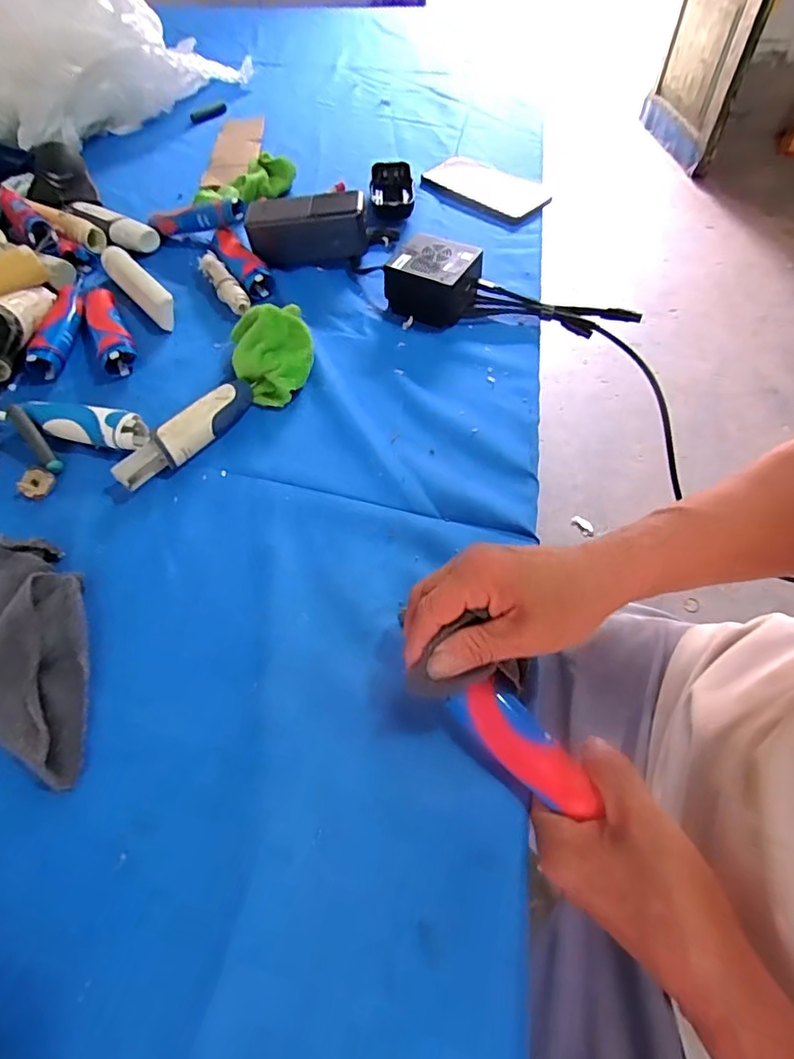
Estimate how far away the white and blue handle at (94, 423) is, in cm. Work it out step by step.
Edges: (29, 418), (150, 432)
True span ≈ 10.4 cm
Apparent span = √((150 - 29)² + (432 - 418)²) = 122 px
Focal length ≈ 530 px
Depth = focal length · true span / apparent span = 530 · 10.4 / 122 = 45.2 cm
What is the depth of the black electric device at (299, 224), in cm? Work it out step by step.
Edges: (245, 232), (367, 223)
True span ≈ 13.6 cm
Apparent span = √((367 - 245)² + (232 - 223)²) = 122 px
Depth = focal length · true span / apparent span = 530 · 13.6 / 122 = 59.1 cm
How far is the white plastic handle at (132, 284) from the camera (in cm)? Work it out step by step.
Edges: (101, 254), (174, 325)
True span ≈ 10.8 cm
Apparent span = √((174 - 101)² + (325 - 254)²) = 102 px
Depth = focal length · true span / apparent span = 530 · 10.8 / 102 = 56.1 cm
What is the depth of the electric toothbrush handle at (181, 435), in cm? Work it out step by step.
Edges: (119, 484), (249, 386)
True span ≈ 13.7 cm
Apparent span = √((249 - 119)² + (484 - 386)²) = 163 px
Depth = focal length · true span / apparent span = 530 · 13.7 / 163 = 44.5 cm
